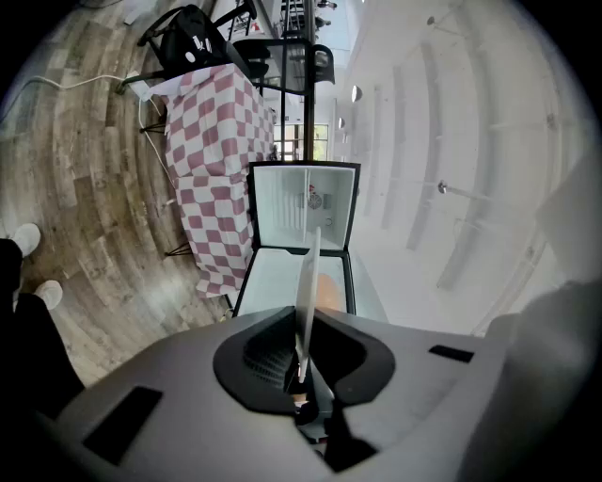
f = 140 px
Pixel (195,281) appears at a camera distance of 117 centimetres.
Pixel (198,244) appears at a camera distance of 63 centimetres.
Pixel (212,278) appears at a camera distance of 74 centimetres.
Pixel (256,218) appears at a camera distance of 65 centimetres.
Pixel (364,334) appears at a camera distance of 6 centimetres.
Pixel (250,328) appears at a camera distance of 7 centimetres.
